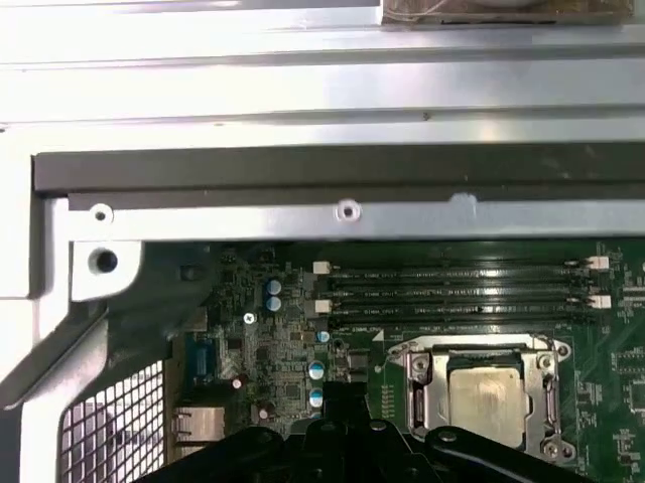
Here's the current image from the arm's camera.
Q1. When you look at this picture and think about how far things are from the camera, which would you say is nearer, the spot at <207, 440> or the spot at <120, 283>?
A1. It looks like the spot at <120, 283> is nearer.

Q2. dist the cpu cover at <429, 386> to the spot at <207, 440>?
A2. Just about 11.9 cm.

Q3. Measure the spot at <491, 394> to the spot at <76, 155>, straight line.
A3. Best guess: 21.9 cm.

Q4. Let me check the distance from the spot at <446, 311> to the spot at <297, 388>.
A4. I'd say 9.4 cm.

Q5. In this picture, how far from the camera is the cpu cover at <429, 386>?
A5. I'd say 21.7 cm.

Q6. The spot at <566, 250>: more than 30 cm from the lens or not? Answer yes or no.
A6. No.

